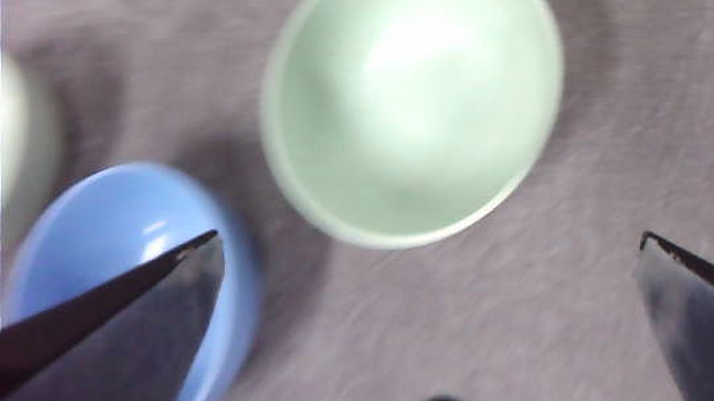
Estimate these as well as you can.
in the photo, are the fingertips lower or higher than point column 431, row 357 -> The fingertips are higher in the photo.
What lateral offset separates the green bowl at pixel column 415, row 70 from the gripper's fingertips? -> My estimate is 0.9 centimetres left.
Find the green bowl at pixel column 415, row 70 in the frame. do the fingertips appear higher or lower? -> In the frame, the fingertips appear lower than the green bowl at pixel column 415, row 70.
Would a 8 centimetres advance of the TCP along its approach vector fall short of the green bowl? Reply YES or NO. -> YES
